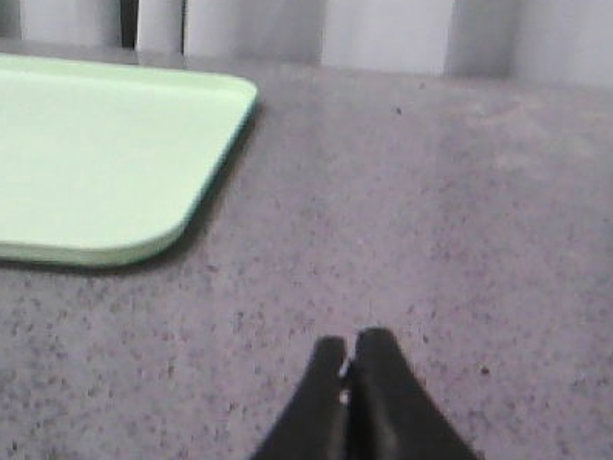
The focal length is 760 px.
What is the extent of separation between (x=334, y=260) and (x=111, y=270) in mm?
96

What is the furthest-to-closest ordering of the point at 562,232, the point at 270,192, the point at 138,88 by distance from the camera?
the point at 138,88, the point at 270,192, the point at 562,232

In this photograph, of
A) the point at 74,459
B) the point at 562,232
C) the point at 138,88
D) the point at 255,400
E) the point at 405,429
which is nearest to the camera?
the point at 405,429

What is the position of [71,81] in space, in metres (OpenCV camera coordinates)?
(-0.170, -0.108, 0.558)

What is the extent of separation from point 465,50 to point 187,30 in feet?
0.78

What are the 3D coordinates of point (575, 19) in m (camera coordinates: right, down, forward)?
(0.221, -0.174, 0.610)

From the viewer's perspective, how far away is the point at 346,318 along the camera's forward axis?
303 millimetres

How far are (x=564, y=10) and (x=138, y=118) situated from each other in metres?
0.36

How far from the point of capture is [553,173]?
0.45m

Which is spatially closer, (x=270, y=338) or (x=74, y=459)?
(x=74, y=459)

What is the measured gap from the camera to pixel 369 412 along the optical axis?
89 millimetres

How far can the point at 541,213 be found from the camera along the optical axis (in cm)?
39.9

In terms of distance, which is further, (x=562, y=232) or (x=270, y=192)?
(x=270, y=192)

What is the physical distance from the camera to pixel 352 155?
46.3 cm

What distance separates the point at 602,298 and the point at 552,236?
57 millimetres

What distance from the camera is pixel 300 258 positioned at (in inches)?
13.55

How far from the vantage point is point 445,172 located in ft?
1.47

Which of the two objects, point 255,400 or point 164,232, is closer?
point 255,400

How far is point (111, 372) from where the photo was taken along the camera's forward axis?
26.8 centimetres

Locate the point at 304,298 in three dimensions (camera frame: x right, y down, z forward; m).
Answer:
(-0.001, 0.028, 0.315)

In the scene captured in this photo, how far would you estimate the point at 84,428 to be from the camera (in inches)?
9.62

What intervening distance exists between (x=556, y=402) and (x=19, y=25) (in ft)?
1.94

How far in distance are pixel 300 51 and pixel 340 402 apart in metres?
0.59
